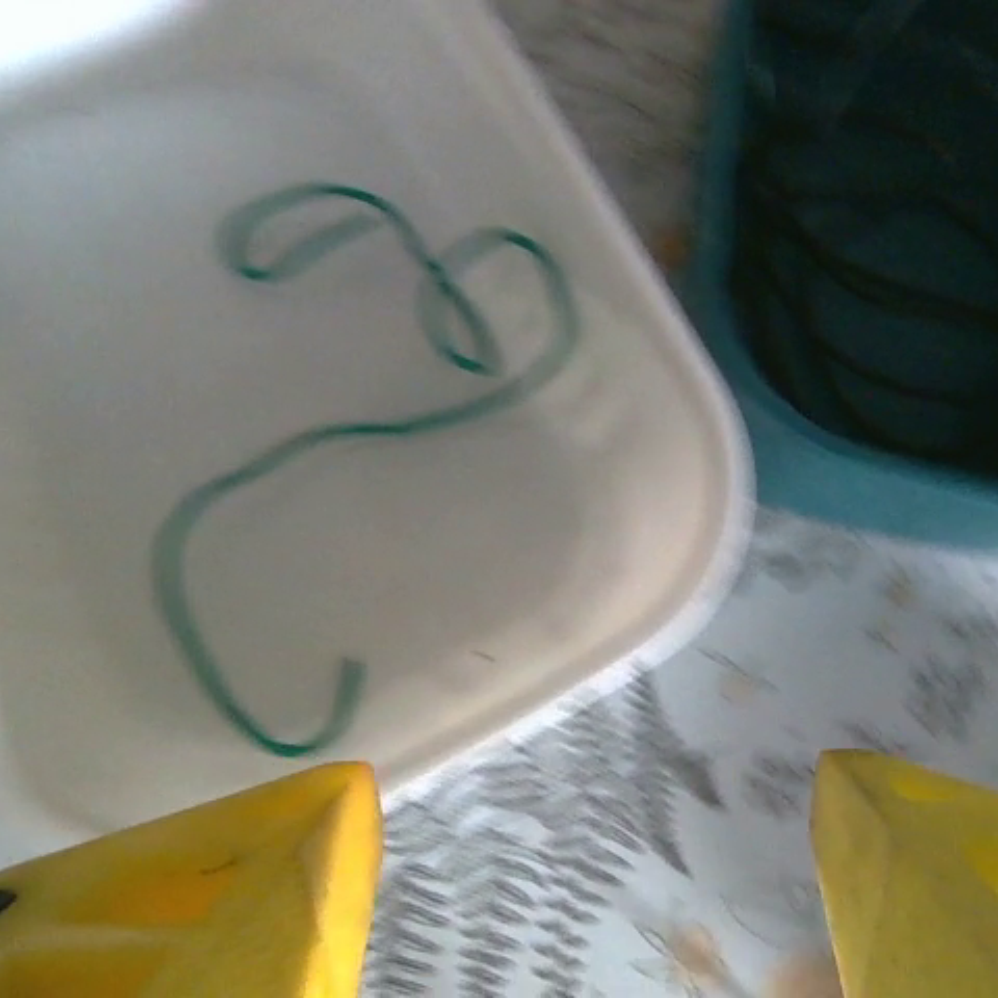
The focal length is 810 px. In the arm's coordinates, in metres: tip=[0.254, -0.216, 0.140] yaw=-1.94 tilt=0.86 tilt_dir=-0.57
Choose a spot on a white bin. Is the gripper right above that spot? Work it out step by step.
White bin: at (34, 479)
Going straight down, the gripper lands at: (487, 815)
Error right in the image ~ -0.120 m
Error up in the image ~ 0.081 m
Image right, in the arm's axes = (cos(yaw), sin(yaw)) = (cos(-1.94), sin(-1.94)) = (-0.361, -0.933)
Image up, in the arm's axes = (-sin(yaw), cos(yaw)) = (0.933, -0.361)
Move = error right * image right + error up * image up = -0.120 * (-0.361, -0.933) + 0.081 * (0.933, -0.361) = (0.119, 0.083) m
Target = tip + move = (0.254, -0.216) + (0.119, 0.083) = (0.373, -0.133) m
Distance to move = sqrt(0.119**2 + 0.083**2) = 0.145 m
Lined up (within 0.02 m)? 0.145 >= 0.02, so no
